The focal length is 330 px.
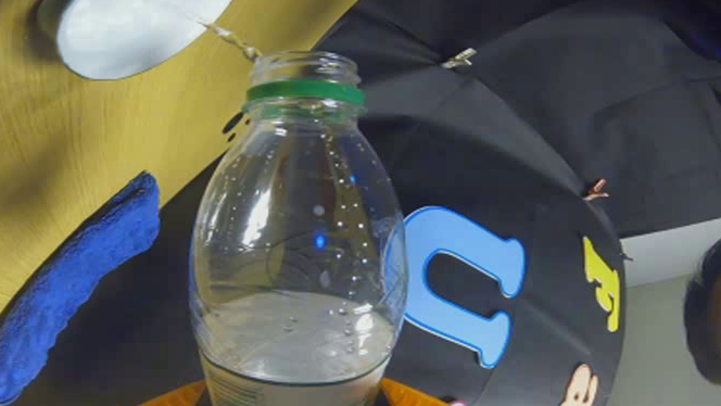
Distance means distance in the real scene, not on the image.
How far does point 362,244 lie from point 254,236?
0.03 meters

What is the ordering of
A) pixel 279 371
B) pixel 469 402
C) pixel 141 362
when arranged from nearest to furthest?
pixel 279 371 < pixel 141 362 < pixel 469 402

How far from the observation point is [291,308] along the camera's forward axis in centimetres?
8.0

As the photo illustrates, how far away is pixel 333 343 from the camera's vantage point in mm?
83

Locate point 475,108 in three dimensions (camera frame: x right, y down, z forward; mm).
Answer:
(269, -258, 677)

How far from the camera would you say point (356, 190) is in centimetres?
8.9

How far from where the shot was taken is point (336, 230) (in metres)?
0.09

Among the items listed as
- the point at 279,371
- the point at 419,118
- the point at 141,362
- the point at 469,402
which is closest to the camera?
the point at 279,371

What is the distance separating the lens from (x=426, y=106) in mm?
654

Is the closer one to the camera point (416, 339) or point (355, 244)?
point (355, 244)

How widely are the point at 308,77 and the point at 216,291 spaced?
0.08m

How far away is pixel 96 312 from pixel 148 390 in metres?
0.15

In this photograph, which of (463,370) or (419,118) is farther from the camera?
(419,118)

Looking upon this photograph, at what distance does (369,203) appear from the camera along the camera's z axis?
9.0 cm

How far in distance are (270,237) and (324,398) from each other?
0.189ft

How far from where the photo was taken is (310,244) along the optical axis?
0.08 m

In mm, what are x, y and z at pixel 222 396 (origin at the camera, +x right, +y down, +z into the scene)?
(-44, 72, 84)

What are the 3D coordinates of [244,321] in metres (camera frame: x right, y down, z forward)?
(-0.031, 0.036, 0.080)

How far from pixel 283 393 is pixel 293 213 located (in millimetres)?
59

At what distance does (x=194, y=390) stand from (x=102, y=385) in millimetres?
358

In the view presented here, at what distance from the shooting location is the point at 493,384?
0.49 metres

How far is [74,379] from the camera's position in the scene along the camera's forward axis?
24.7 centimetres
